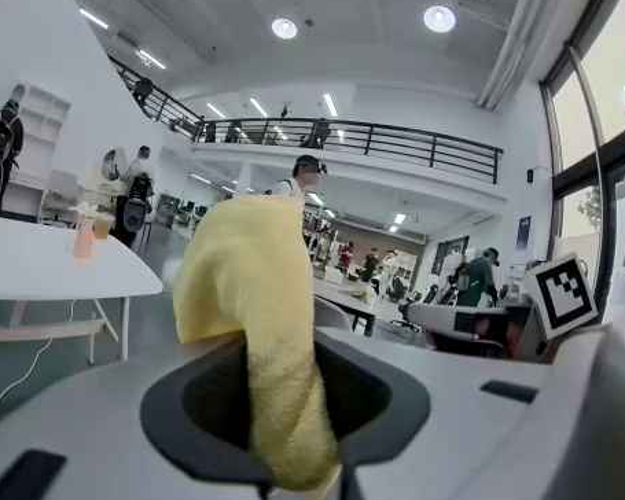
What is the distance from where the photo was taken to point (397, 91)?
4.09 metres

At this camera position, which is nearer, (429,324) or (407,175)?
(429,324)

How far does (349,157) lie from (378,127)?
1077 millimetres

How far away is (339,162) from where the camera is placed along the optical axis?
404.0 centimetres

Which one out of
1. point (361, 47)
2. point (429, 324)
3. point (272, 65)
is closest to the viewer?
point (429, 324)

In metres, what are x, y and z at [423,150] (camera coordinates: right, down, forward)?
(2.338, -1.970, 3.772)

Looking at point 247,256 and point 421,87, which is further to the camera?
point 421,87

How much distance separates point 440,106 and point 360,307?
17.095ft

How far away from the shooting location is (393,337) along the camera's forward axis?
3.48 meters

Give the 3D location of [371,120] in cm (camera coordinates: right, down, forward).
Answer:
(151.1, -307.6, 439.7)

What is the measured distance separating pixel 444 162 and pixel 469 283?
253.8 cm

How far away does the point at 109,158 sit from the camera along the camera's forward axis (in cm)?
225.1

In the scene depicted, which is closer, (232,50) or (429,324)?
(429,324)

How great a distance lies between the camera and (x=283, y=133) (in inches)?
186.62

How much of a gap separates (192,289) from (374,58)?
5.99 m

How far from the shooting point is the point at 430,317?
0.20 m

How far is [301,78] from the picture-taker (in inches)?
176.03

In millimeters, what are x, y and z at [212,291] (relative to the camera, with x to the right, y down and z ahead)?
(-55, 24, 106)

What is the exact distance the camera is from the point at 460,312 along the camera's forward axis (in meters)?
0.16

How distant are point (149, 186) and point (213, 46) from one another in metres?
4.97

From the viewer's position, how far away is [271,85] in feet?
15.50

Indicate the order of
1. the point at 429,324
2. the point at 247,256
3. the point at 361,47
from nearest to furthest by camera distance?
the point at 247,256 → the point at 429,324 → the point at 361,47

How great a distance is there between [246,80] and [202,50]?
1.65 m
